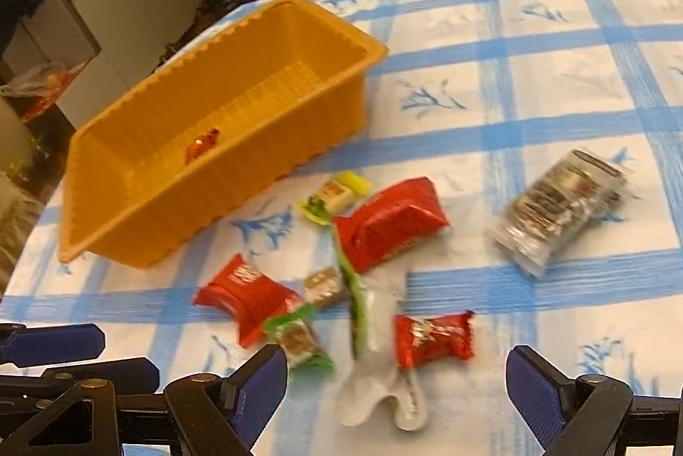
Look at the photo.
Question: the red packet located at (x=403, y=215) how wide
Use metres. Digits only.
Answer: 0.035

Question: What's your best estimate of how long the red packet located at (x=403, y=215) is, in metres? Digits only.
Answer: 0.061

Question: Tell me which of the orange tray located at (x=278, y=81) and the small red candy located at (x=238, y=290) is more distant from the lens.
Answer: orange tray

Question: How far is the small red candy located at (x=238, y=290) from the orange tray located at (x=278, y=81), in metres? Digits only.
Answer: 0.261

